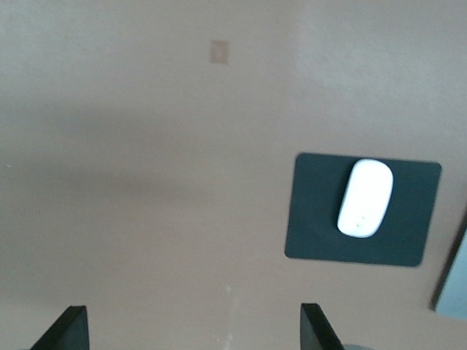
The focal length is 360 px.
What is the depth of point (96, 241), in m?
0.548
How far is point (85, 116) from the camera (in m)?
0.503
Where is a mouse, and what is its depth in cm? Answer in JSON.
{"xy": [364, 197], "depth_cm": 50.1}
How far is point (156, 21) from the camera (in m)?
0.470
